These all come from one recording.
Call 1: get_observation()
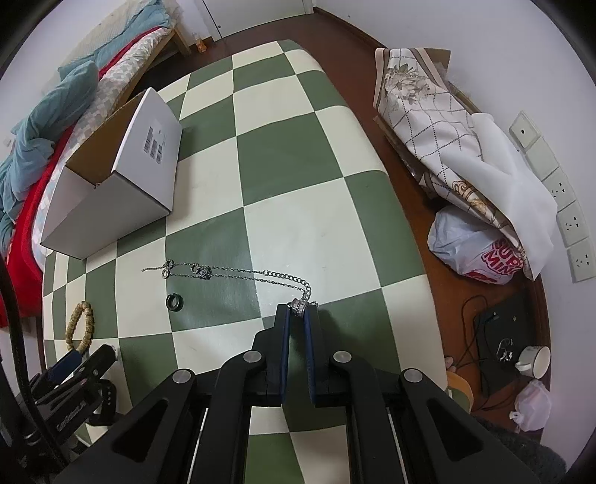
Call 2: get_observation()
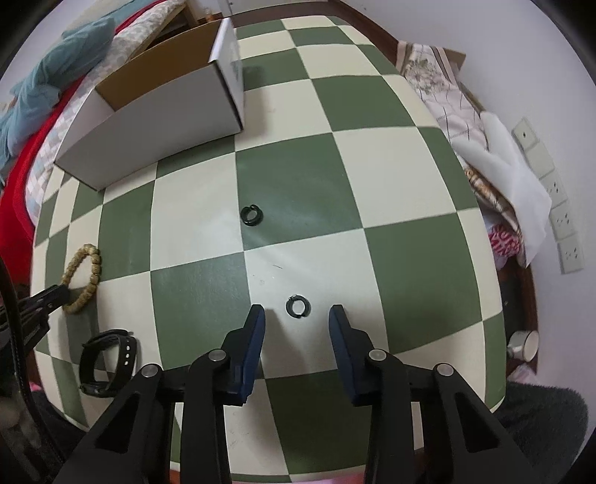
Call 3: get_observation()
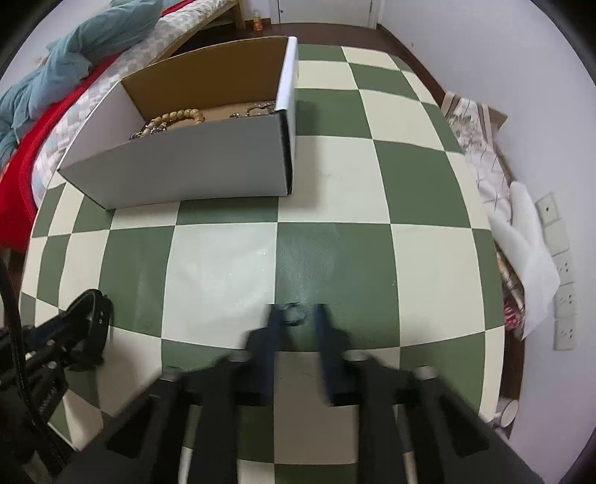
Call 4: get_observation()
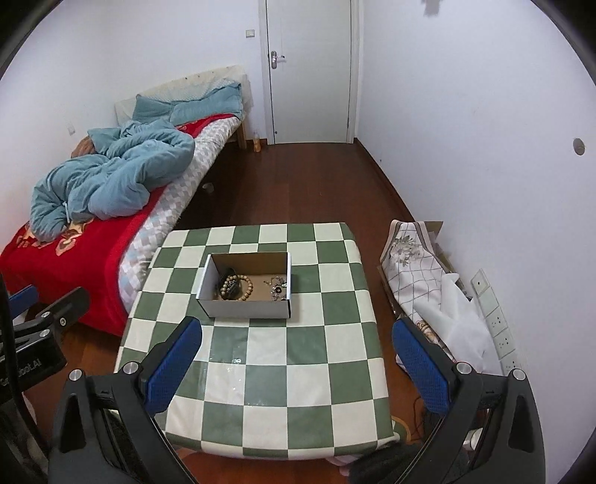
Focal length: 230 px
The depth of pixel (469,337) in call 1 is 452 mm.
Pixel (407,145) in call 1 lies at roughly 451 mm from the camera.
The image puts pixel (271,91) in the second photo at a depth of 175 mm.
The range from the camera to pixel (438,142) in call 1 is 401 mm.
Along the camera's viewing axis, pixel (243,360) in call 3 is 72 mm out.
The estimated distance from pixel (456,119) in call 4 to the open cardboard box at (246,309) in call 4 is 1084 mm.
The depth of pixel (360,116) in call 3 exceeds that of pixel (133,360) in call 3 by 60 mm.
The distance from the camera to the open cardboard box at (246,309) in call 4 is 428 mm.
